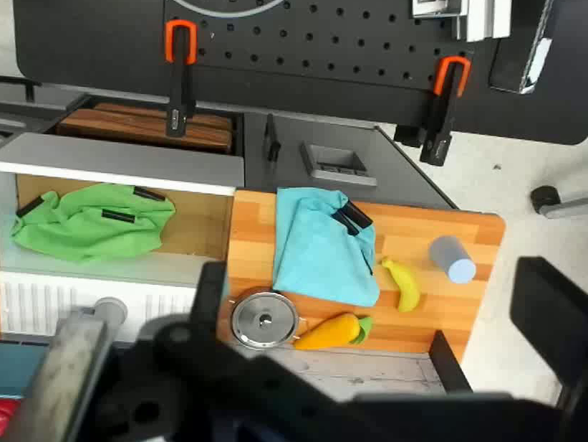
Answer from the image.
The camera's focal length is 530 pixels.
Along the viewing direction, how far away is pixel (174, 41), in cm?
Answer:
51.1 cm
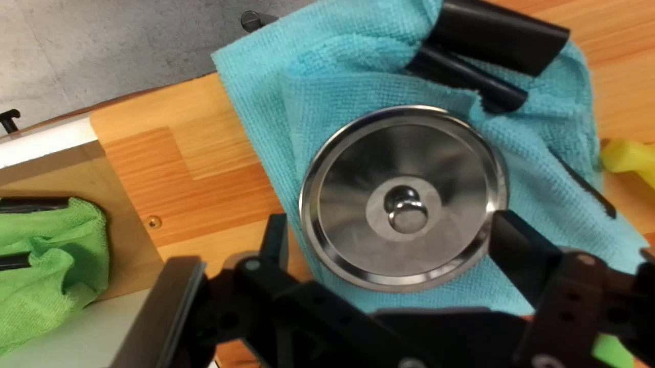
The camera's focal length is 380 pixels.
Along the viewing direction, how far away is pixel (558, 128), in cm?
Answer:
16.1 cm
